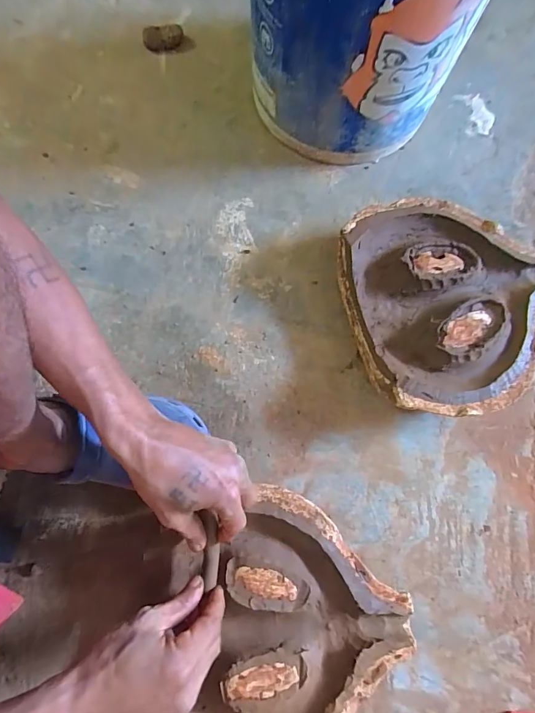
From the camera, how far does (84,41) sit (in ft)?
2.172

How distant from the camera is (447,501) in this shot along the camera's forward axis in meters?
0.472

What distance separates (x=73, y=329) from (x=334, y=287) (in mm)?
341

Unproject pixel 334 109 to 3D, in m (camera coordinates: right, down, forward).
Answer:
(0.081, -0.295, 0.507)

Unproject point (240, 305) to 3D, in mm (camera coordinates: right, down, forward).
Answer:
(-36, -65, 531)

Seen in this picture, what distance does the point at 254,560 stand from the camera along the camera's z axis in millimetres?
392

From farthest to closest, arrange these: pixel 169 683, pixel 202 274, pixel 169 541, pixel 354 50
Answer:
pixel 202 274 → pixel 354 50 → pixel 169 541 → pixel 169 683

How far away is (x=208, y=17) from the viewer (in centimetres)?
65.4

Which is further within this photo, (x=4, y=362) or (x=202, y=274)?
(x=202, y=274)

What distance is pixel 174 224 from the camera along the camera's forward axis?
558mm

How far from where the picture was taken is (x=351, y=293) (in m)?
0.500

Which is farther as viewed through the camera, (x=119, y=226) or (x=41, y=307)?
(x=119, y=226)

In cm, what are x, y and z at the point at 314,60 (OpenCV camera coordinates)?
(4.9, -31.3, 45.2)

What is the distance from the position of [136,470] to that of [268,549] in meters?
0.187

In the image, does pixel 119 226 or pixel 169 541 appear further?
pixel 119 226

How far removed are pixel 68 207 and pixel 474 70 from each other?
623 millimetres

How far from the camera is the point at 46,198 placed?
22.25 inches

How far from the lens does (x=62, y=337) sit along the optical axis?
0.986 feet

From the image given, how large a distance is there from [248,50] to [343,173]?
9.05 inches

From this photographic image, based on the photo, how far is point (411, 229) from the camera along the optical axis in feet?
1.706

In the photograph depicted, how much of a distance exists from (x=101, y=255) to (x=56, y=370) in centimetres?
29.4

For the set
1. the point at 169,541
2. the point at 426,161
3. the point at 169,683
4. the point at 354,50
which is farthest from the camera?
the point at 426,161

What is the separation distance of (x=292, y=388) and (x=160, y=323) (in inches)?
7.66
